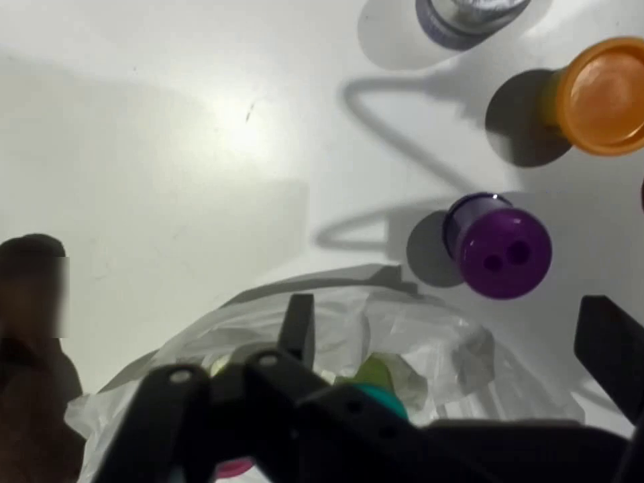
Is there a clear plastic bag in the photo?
Yes, there is a clear plastic bag near the bottom.
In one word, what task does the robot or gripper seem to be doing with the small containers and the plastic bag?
Bagging
Please tell me whether the surface at column 582, row 142 or the surface at column 454, row 286 is farther from the camera.
The surface at column 454, row 286.
Tell me the distance between the camera and the surface at column 18, row 318.
30.2 centimetres.
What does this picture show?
A wrist-level view past dark gripper parts shows a white surface with small colorful containers, a crumpled clear plastic bag and a dark shape at the left edge.
which is nearer, the surface at column 357, row 401 or the surface at column 248, row 87
The surface at column 357, row 401.
camera to the purple container at column 506, row 254 distance pls
23.0 centimetres.
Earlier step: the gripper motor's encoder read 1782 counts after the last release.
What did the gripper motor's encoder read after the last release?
1782 counts
